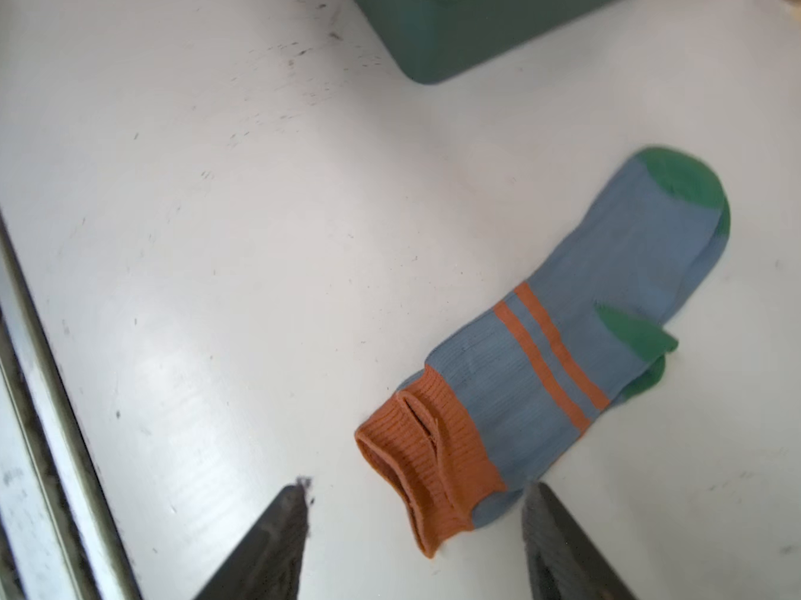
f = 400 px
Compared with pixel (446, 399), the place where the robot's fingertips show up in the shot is lower.
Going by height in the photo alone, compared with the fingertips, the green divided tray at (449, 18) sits higher.
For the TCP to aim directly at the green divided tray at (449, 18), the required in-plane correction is 2.8 cm right and 11.4 cm up.
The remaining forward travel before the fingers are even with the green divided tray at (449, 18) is 24.5 cm.
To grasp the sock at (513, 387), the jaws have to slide right.
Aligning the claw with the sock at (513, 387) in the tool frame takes 6.7 cm right and 8.6 cm down.
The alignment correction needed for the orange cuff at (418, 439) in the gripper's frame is 0.6 cm right and 10.4 cm down.
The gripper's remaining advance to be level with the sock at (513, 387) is 13.8 cm.
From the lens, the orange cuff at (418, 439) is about 24.4 cm away.
